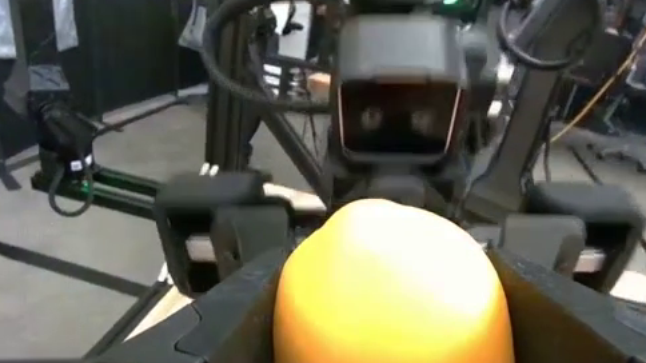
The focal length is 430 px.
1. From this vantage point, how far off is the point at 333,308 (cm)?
Around 8.0 cm
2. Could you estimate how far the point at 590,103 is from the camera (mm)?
Around 3533 mm
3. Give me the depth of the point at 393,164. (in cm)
Around 17.1 cm
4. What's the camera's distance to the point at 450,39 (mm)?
Around 152 mm
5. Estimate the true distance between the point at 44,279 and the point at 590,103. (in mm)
Around 3936 mm
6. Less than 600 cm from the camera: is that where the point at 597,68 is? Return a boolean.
True
